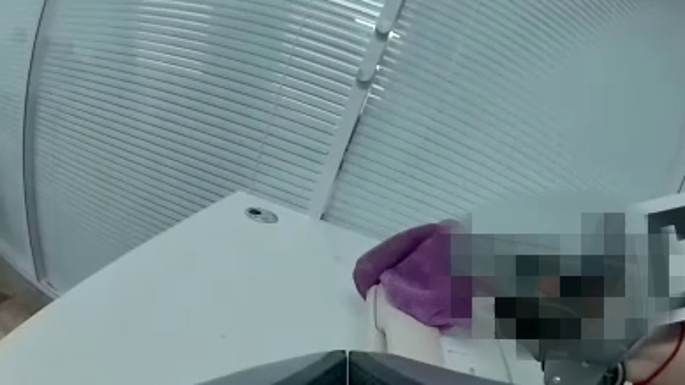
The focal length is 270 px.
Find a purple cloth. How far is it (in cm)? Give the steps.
Pixel: (409, 262)
Edges: (400, 232), (421, 322)
Size in pixels = sqrt((421 - 400)**2 + (322 - 232)**2) = 92 px
Physical size ~ 8.3 cm
Depth = focal length * physical size / size in pixels = 270 * 8.3 / 92 = 24.4 cm
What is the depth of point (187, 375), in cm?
18.0
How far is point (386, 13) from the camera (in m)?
0.466
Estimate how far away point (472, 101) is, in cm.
54.2
